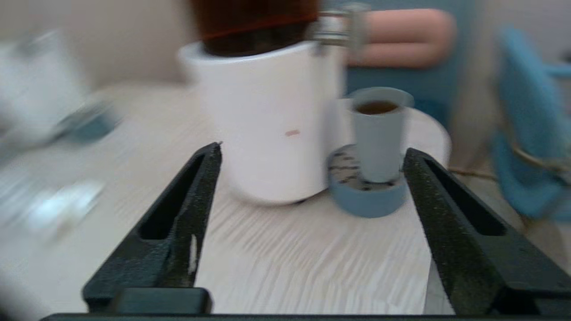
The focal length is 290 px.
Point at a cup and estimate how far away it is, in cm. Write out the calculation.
Position in the image: (379, 105)
Edges: (379, 183), (382, 87)
Apparent size = sqrt((382 - 379)^2 + (183 - 87)^2) = 96 px
True size: about 13.3 cm
Distance = focal length * true size / apparent size = 290 * 13.3 / 96 = 40.2 cm
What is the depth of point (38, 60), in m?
0.73
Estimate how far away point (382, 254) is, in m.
0.39
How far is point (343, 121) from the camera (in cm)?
45.1
